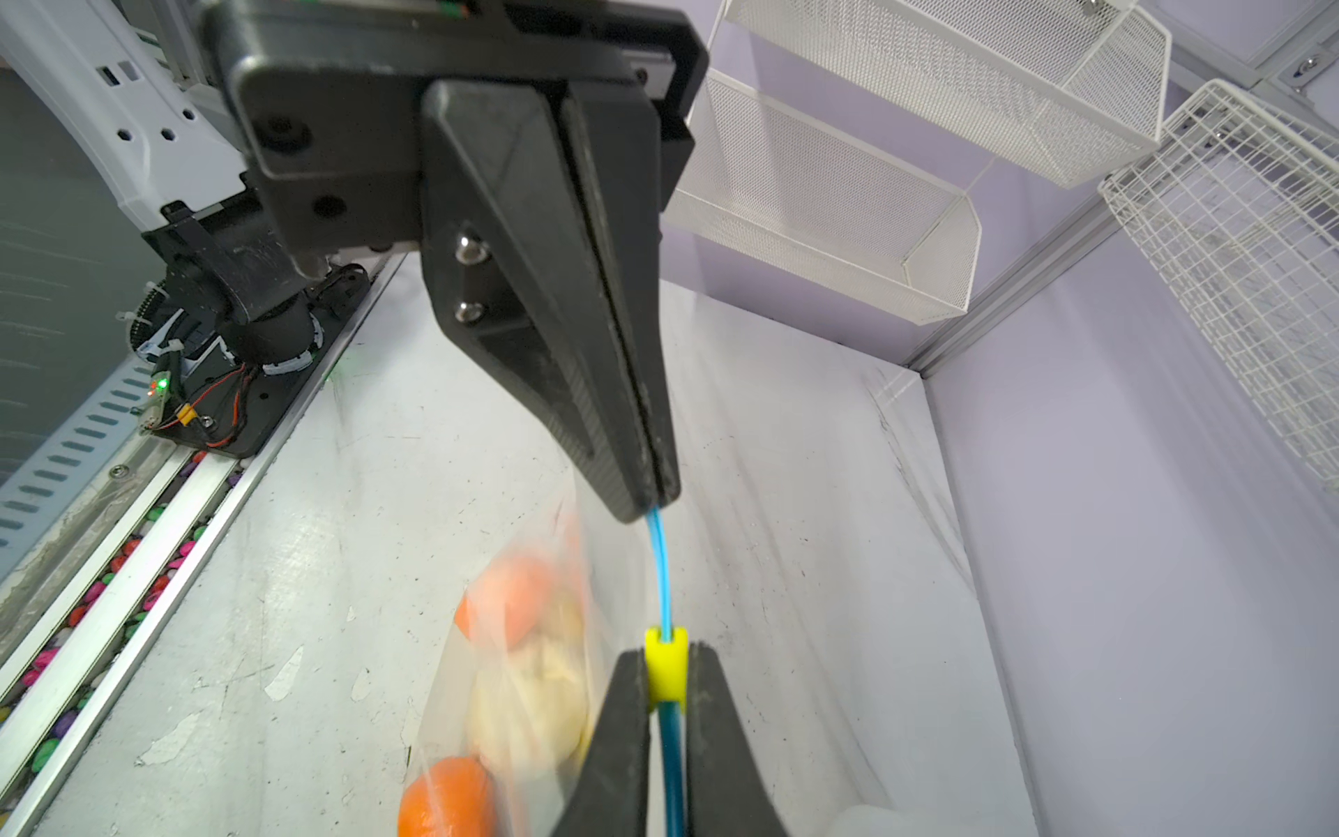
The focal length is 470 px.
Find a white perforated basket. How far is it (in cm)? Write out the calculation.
Location: (788, 190)
Edges: (801, 276), (858, 140)
Size in the image = sqrt((858 - 801)^2 + (276 - 140)^2) = 147 px
True size: about 15.6 cm
Distance = focal length * true size / size in the image = 470 * 15.6 / 147 = 49.9 cm
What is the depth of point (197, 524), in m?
0.342
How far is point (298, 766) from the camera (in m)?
0.291
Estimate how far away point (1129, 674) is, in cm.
41.5
